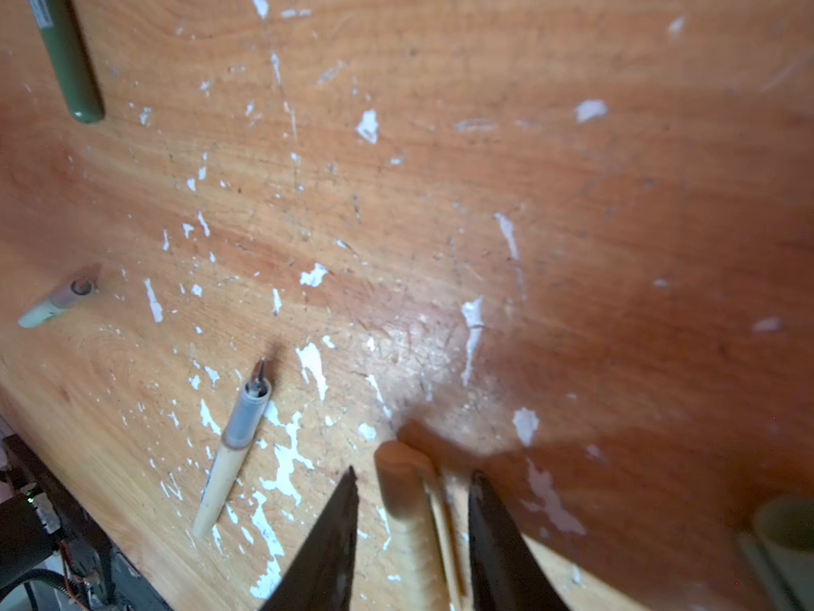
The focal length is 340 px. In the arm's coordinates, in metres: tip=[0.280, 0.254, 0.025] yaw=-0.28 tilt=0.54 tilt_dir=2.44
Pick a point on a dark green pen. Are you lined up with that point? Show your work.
Dark green pen: at (63, 56)
Where the gripper would land: (412, 487)
Offset right in the image ≈ -0.151 m
Offset up in the image ≈ 0.123 m
Image right, in the arm's axes = (cos(yaw), sin(yaw)) = (cos(-0.28), sin(-0.28)) = (0.961, -0.276)
Image up, in the arm's axes = (-sin(yaw), cos(yaw)) = (0.276, 0.961)
Move = offset right · image right + offset up · image up = -0.151 · (0.961, -0.276) + 0.123 · (0.276, 0.961) = (-0.111, 0.160) m
New position = tip + move = (0.280, 0.254) + (-0.111, 0.160) = (0.169, 0.414) m
Length of the move = √((-0.111)² + 0.160²) = 0.195 m
Lined up (within 0.02 m)? 0.195 ≥ 0.02, so no
